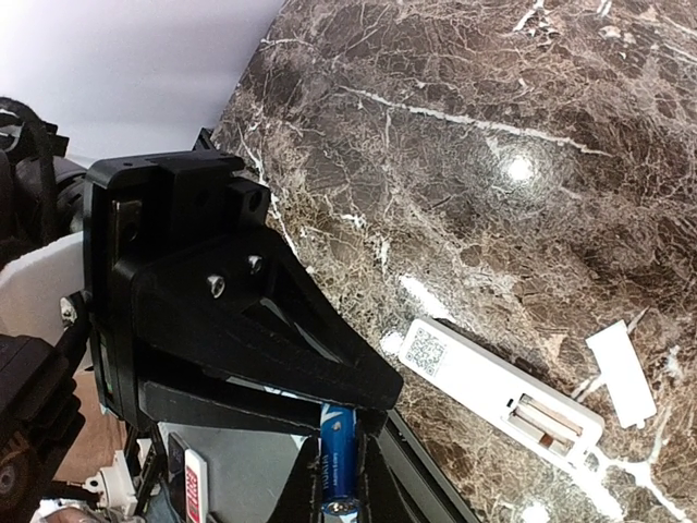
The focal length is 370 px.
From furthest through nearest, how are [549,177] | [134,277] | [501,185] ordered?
[501,185]
[549,177]
[134,277]

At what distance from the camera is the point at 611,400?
0.17 m

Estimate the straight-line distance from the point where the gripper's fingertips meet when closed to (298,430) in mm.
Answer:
17

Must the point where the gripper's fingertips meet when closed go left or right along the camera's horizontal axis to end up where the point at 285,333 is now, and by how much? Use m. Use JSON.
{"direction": "left", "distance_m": 0.020}

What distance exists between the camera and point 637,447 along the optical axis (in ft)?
0.50

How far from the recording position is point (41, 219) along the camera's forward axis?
0.398ft

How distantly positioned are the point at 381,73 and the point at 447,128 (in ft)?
0.34

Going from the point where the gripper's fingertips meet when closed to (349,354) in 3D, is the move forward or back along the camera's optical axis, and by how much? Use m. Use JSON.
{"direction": "forward", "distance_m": 0.020}

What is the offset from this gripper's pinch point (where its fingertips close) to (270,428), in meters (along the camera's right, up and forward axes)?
(-0.021, 0.001, 0.012)

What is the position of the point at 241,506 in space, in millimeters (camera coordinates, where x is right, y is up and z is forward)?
(-129, -323, 410)

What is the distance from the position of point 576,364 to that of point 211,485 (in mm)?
514

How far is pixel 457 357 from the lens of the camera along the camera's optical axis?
0.23m

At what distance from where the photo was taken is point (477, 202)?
253 mm

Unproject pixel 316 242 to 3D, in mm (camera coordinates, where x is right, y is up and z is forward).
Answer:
(-22, 20, 368)

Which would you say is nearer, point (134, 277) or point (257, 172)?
point (134, 277)

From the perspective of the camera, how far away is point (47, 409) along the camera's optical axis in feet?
0.20

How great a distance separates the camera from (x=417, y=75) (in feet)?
0.99

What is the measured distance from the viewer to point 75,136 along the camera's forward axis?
50.5cm

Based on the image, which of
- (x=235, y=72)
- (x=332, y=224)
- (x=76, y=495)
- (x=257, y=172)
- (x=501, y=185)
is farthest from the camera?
(x=76, y=495)

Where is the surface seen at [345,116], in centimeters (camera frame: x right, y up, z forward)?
(0.8, 14.9, 36.1)

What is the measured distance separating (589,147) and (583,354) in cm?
13.1

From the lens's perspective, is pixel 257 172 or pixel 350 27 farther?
pixel 257 172

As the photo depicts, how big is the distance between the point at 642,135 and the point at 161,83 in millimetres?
636

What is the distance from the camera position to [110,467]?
0.73 m

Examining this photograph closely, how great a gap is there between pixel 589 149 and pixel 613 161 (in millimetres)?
18

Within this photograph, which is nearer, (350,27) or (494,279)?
(494,279)

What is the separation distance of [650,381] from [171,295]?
9.49 inches
